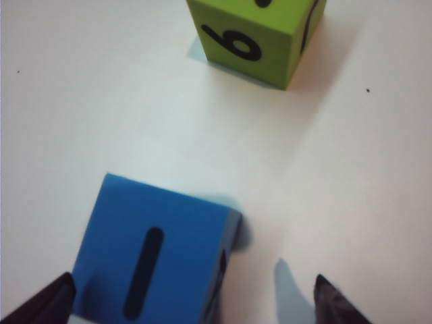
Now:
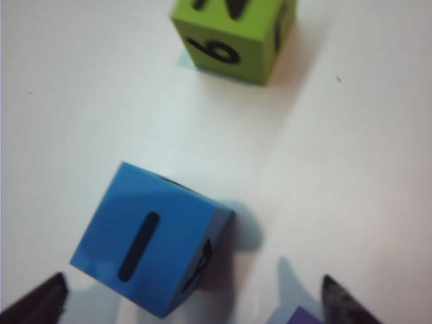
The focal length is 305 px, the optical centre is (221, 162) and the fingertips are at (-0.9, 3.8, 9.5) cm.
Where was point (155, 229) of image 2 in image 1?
[159, 248]
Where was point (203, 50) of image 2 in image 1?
[219, 42]
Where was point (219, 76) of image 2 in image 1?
[234, 74]
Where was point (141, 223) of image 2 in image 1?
[142, 243]
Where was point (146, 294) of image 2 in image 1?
out of view
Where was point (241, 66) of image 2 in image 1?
[261, 64]
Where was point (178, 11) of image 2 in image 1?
out of view
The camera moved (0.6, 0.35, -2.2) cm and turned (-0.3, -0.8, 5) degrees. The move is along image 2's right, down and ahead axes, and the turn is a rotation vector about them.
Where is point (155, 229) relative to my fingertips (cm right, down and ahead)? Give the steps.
In image 1: (159, 248)
Lens distortion: small
Without the rotation = (159, 248) rotated by (0.3, 0.8, -5) degrees = (171, 251)
Shift in y = 251 - 229 = 22 px
Pixels from centre = 251 - 162 = 89 px
Depth = (focal length · move down - pixels from centre · move ahead) / shift = (305 · 0.35 - 89 · (-2.2)) / 22 = (106.75 - (-195.8)) / 22 = 302.55 / 22 = 13.8 cm
Right of the camera = (x - centre x) · depth / focal length = (155 - 221) · 13.8 / 305 = -3.0 cm
Down from the camera = (y - centre y) · depth / focal length = (229 - 162) · 13.8 / 305 = 3.0 cm
Offset = (right, down, depth) - fingertips = (-3.0, 3.0, 13.8) - (-0.9, 3.8, 9.5) = (-2.1, -0.8, 4.3) cm
Between the fingers? no
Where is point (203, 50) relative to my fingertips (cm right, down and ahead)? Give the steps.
In image 1: (219, 42)
Lens distortion: small
Without the rotation = (219, 42) rotated by (0.3, 0.8, -5) degrees = (213, 41)
Shift in x = 213 - 203 = 10 px
Pixels from centre = 213 - 221 = -8 px
Depth = (focal length · move right - pixels from centre · move ahead) / shift = (305 · 0.6 - (-8) · (-2.2)) / 10 = (183 - 17.6) / 10 = 165.4 / 10 = 16.5 cm
Right of the camera = (x - centre x) · depth / focal length = (203 - 221) · 16.5 / 305 = -1.0 cm
Down from the camera = (y - centre y) · depth / focal length = (50 - 162) · 16.5 / 305 = -6.1 cm
Offset = (right, down, depth) - fingertips = (-1.0, -6.1, 16.5) - (-0.9, 3.8, 9.5) = (-0.1, -9.9, 7.0) cm
Between the fingers? no
